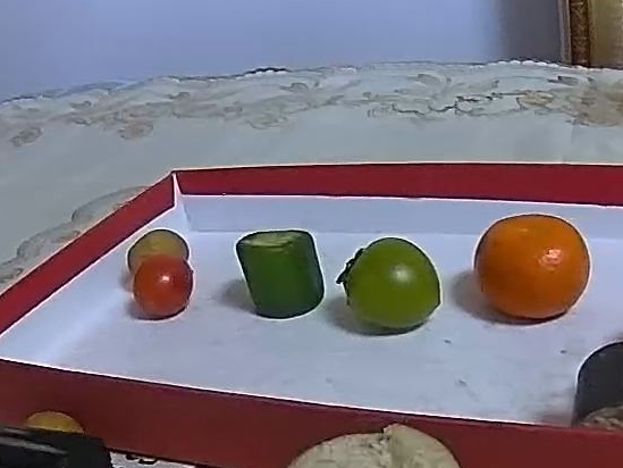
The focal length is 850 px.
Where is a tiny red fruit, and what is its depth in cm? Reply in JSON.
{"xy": [166, 280], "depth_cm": 35.1}
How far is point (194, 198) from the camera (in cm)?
43.6
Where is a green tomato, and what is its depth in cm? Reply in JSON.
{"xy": [393, 285], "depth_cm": 31.1}
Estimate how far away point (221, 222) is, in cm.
43.4
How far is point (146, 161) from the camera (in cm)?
58.0
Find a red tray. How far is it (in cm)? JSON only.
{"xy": [254, 414], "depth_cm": 24.1}
